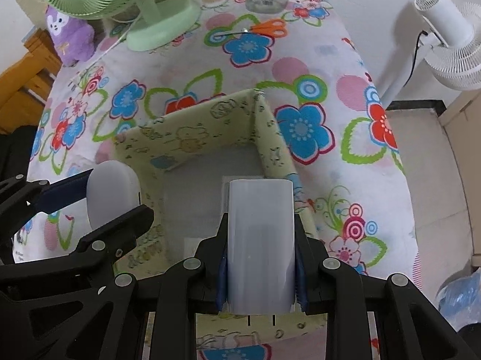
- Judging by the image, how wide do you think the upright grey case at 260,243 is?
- approximately 2.7 cm
